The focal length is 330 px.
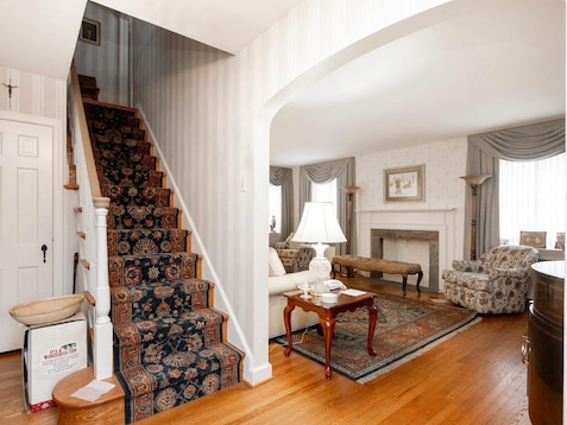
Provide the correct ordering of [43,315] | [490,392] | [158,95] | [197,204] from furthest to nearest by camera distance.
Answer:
[158,95] > [197,204] > [490,392] > [43,315]

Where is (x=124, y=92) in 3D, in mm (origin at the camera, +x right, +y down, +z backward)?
(-2717, -2042, -5387)

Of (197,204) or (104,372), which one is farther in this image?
(197,204)

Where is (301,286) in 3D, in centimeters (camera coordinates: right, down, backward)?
(15, 69, -303)

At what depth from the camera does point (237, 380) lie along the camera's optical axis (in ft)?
7.99

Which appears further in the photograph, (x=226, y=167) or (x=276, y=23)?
(x=226, y=167)

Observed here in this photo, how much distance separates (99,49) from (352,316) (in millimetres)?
5767

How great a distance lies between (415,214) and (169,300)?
16.8 feet

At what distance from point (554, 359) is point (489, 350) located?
1977 millimetres

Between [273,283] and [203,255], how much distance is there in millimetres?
727

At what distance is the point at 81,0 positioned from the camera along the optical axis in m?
2.05

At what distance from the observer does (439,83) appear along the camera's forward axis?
3502 mm

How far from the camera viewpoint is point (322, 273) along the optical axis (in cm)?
305

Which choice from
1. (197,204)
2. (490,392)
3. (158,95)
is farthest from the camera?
(158,95)

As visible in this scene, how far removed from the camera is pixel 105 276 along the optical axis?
7.19 feet

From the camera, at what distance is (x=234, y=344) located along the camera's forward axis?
2587mm

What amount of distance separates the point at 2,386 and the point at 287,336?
2332mm

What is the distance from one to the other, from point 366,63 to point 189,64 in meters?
1.80

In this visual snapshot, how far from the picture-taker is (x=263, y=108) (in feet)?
7.94

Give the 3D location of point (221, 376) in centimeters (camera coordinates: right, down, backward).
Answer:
(-46, 122, -235)

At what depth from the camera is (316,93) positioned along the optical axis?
3.67m

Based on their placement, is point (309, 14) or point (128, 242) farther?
point (128, 242)

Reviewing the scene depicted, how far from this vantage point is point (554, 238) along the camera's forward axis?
495 cm
